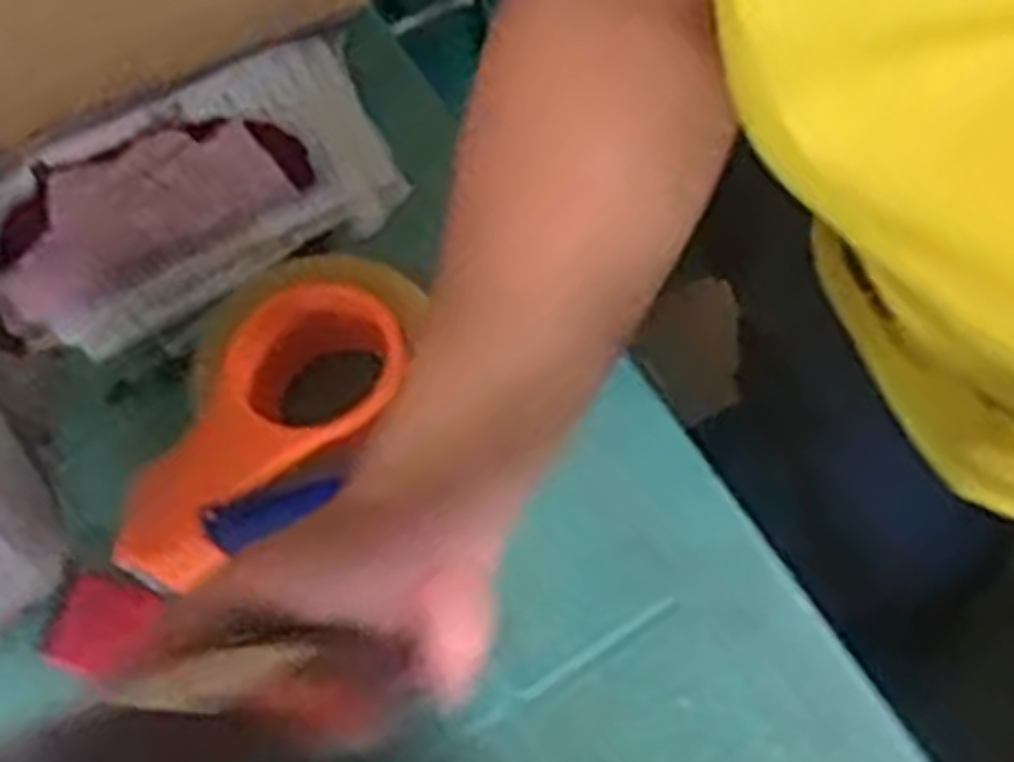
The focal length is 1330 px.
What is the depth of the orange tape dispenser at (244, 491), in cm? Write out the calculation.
Edges: (335, 255), (97, 680)
True span ≈ 21.3 cm
Span in the image = √((335 - 97)² + (680 - 255)²) = 487 px
Depth = focal length × true span / span in the image = 1330 × 21.3 / 487 = 58.2 cm
